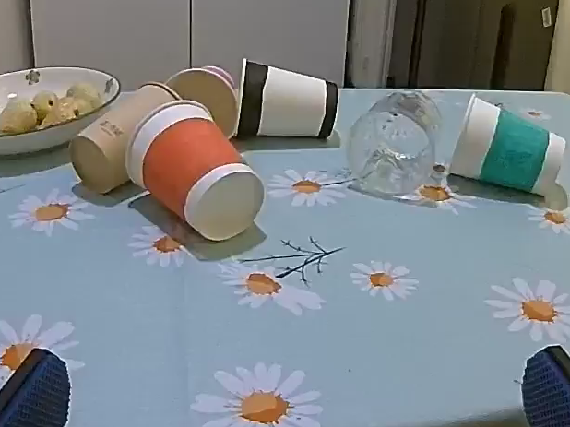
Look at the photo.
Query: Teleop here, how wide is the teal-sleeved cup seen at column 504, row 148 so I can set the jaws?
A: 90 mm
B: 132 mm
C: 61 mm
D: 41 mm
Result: C
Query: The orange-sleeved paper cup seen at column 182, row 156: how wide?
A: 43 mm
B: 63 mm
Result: B
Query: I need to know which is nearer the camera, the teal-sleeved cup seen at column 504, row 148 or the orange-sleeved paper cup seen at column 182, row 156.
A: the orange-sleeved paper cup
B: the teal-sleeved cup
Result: A
